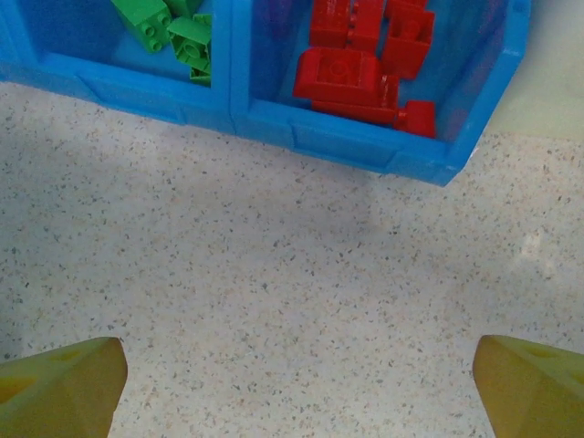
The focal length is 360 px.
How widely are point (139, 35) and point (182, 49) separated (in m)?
0.052

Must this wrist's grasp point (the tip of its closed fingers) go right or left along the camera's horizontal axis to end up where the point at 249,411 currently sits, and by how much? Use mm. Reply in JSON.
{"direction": "left", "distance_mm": 30}

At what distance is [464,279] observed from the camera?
252 mm

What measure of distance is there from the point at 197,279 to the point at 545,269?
0.817 ft

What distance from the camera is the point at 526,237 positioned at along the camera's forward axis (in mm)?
261

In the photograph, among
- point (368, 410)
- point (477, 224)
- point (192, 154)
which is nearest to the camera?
point (368, 410)

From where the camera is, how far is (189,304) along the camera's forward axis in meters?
0.250

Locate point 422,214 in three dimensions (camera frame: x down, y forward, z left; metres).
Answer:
(-0.006, 0.267, -0.097)

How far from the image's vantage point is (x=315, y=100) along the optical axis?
263 mm

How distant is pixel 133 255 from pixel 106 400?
191mm

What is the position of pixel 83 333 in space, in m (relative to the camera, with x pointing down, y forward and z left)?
(0.077, 0.245, 0.145)

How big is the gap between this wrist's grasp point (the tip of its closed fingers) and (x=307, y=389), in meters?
0.158

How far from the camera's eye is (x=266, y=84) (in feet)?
0.829

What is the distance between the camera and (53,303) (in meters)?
0.251

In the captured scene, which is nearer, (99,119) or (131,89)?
(131,89)

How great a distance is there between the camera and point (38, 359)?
77 millimetres

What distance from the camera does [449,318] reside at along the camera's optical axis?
24.5 centimetres

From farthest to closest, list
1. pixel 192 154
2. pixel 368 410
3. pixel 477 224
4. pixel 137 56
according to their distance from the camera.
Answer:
pixel 137 56
pixel 192 154
pixel 477 224
pixel 368 410

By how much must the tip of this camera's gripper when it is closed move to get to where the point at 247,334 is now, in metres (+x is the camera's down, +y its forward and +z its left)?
(0.042, 0.150, 0.032)

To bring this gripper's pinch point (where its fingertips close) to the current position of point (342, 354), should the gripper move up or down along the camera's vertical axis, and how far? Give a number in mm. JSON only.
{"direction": "down", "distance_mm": 54}

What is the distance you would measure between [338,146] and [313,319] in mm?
119

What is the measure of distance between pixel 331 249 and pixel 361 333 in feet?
0.202

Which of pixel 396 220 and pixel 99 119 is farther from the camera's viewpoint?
pixel 99 119

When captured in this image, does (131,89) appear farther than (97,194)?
No

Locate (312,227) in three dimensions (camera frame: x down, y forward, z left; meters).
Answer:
(0.004, 0.265, -0.014)

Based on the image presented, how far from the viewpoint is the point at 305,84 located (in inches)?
9.86

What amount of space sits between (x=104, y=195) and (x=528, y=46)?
310 mm
